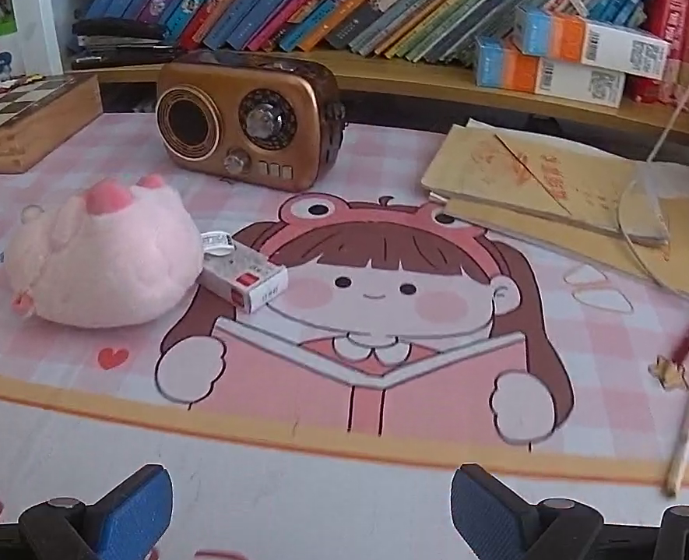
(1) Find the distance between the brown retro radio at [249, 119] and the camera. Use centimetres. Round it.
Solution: 38
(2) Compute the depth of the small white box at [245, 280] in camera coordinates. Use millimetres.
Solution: 308
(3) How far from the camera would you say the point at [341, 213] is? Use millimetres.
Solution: 398
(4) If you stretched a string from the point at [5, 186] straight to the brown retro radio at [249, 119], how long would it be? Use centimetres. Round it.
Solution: 24
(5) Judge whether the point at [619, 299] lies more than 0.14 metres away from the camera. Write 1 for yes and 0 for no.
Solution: 1
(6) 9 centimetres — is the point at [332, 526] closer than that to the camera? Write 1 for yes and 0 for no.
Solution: 0
